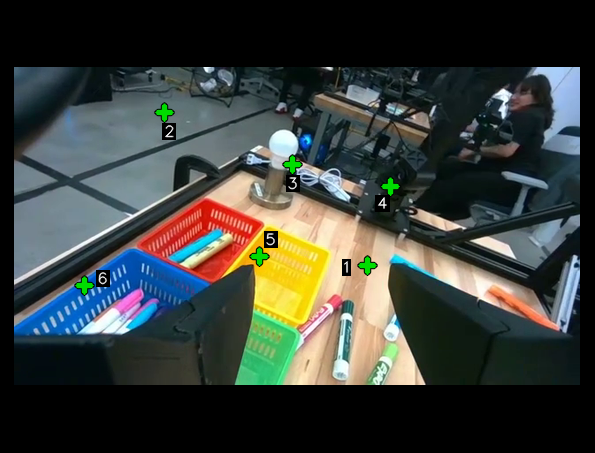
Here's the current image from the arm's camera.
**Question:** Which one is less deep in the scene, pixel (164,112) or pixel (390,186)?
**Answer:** pixel (390,186)

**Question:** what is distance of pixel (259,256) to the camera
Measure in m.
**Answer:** 0.448

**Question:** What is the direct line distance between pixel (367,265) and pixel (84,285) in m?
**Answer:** 0.427

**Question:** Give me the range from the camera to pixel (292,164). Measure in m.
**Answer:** 0.809

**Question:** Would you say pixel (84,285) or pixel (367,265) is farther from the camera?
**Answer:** pixel (367,265)

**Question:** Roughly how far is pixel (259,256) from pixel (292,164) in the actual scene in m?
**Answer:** 0.429

